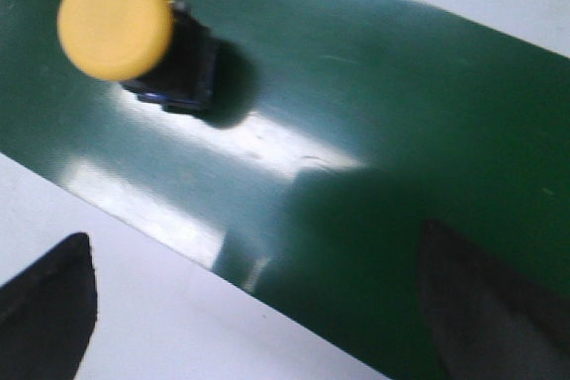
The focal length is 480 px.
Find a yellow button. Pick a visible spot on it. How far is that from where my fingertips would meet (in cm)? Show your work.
Where the fingertips would meet: pixel (259, 263), depth ≈ 11.7 cm
Yellow button: pixel (116, 21), depth ≈ 14.7 cm
Forward = object depth - fingertip depth = 14.7 - 11.7 = 3.0 cm
Right of the fingertips ≈ -4.3 cm
Down from the fingertips ≈ -6.5 cm
Straight-line distance = √(forward² + right² + down²) = √(3.0² + (-4.3)² + (-6.5)²) = 8.4 cm
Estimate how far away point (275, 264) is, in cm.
21.1
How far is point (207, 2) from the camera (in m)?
0.23
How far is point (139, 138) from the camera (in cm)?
22.7
